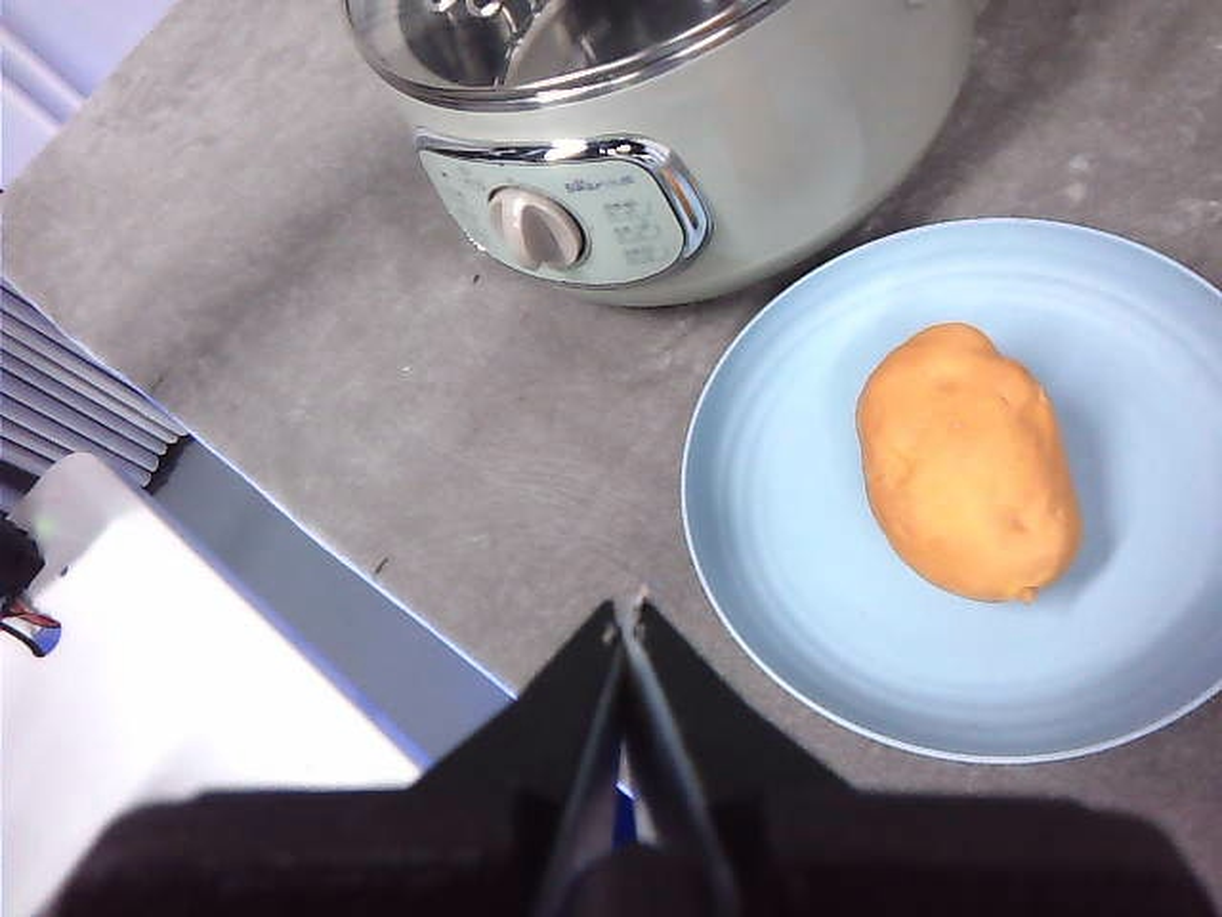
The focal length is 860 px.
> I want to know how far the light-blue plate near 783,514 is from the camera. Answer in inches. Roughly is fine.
It's roughly 13 in from the lens.
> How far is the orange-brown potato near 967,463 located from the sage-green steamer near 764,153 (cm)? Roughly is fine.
Best guess: 13 cm.
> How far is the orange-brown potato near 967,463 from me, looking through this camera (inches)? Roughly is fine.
10 in or so.
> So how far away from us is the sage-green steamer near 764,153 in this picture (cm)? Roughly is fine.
30 cm from the camera.
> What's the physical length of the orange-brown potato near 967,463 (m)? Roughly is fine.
Approximately 0.09 m.
